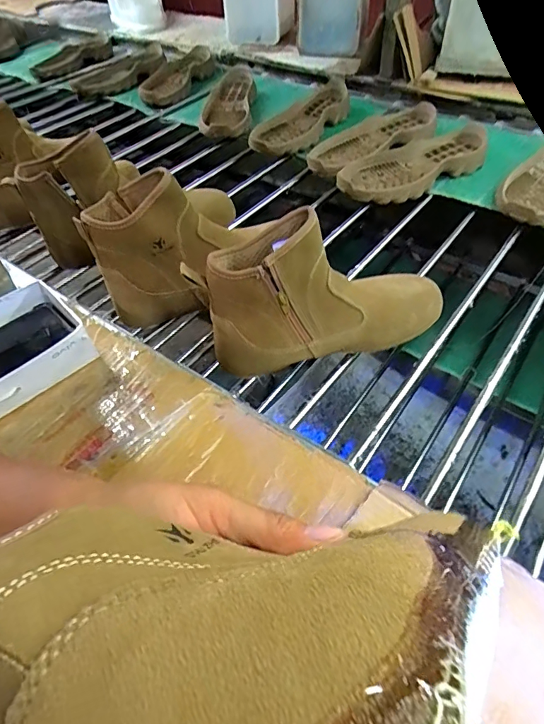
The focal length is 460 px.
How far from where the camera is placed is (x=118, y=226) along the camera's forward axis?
47.1 cm

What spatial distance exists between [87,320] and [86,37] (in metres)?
0.99

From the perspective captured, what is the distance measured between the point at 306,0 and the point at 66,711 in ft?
4.18

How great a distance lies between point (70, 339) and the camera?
0.44 meters

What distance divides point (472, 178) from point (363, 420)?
524 mm

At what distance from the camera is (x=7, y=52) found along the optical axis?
3.651 ft

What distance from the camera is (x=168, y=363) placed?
0.47 m

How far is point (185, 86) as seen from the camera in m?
1.04

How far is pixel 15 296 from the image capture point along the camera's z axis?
0.48 meters

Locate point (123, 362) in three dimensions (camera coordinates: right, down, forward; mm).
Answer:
(-153, 0, 474)

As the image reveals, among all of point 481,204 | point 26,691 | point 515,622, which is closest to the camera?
point 26,691

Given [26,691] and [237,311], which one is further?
[237,311]

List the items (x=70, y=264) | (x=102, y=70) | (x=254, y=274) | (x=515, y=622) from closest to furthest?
1. (x=515, y=622)
2. (x=254, y=274)
3. (x=70, y=264)
4. (x=102, y=70)

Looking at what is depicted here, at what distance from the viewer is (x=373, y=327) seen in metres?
0.47

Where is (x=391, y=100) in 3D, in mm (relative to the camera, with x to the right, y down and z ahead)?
(254, -555, 974)

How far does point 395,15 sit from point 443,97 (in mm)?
174

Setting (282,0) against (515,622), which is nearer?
(515,622)

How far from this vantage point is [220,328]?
0.45m

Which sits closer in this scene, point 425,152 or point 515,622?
point 515,622

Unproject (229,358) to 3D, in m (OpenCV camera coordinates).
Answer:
(-0.044, -0.003, 0.471)

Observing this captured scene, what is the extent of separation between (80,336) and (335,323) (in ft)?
0.83

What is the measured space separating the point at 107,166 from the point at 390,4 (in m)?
0.70

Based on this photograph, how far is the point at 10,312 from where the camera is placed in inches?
18.87
